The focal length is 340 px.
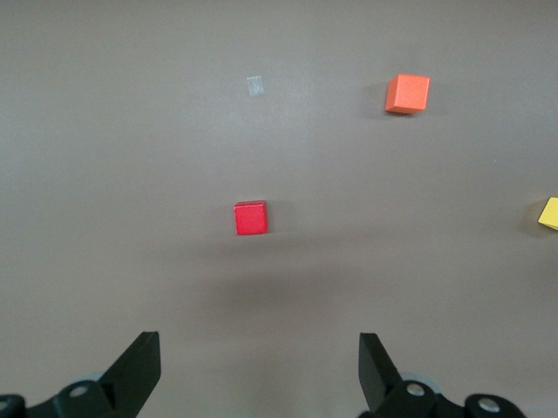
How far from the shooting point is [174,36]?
1.780ft

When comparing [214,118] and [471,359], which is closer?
[214,118]

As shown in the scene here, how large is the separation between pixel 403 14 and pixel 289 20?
184 mm

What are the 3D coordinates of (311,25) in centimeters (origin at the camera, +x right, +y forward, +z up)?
(4.9, 54.3, 30.3)

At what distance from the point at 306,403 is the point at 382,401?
24.29 inches

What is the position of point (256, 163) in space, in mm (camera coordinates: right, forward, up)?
(-42, 577, 84)

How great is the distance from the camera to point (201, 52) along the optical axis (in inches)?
21.53

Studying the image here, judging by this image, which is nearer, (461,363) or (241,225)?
(241,225)

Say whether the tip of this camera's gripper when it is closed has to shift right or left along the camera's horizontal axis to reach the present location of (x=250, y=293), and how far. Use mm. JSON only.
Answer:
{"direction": "left", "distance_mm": 46}

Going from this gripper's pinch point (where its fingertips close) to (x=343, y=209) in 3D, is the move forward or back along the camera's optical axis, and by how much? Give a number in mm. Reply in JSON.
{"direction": "forward", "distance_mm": 426}

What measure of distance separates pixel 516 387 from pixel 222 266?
613 mm

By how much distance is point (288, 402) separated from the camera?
64.8 centimetres

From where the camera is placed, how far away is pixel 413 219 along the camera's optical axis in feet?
1.95

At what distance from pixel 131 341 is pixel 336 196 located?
1.517ft

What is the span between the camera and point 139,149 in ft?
1.87

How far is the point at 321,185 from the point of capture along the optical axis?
1.915ft

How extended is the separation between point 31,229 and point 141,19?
0.41 m

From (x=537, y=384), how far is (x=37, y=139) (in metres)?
1.02

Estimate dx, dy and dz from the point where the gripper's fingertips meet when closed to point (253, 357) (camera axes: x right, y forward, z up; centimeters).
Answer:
(-4.3, 46.8, -21.0)

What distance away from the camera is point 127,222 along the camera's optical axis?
1.933 feet

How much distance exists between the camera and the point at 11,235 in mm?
590

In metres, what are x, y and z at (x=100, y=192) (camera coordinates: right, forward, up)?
(-0.313, 0.580, 0.036)

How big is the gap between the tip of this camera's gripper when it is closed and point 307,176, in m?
0.44

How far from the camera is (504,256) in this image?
608 mm
